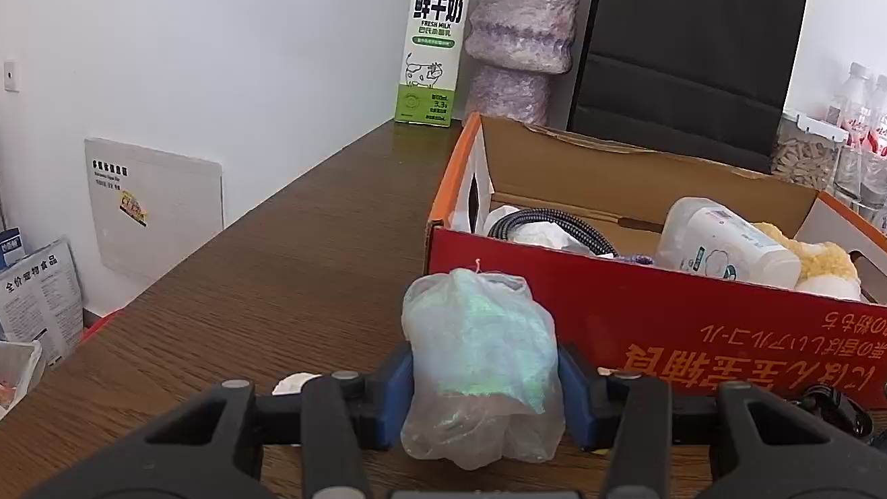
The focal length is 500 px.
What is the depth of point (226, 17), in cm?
70.7
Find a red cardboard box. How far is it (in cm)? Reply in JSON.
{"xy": [694, 318], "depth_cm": 19.3}
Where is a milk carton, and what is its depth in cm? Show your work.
Position in the image: (435, 48)
Opposite edges: (406, 32), (462, 40)
Size in pixels = √((462 - 406)² + (40 - 32)²) = 57 px
Physical size ≈ 6.9 cm
Depth = focal length · physical size / size in pixels = 500 · 6.9 / 57 = 60.5 cm
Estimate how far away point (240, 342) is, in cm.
21.1
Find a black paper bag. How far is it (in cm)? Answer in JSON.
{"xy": [687, 48], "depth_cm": 53.3}
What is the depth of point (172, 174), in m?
0.833
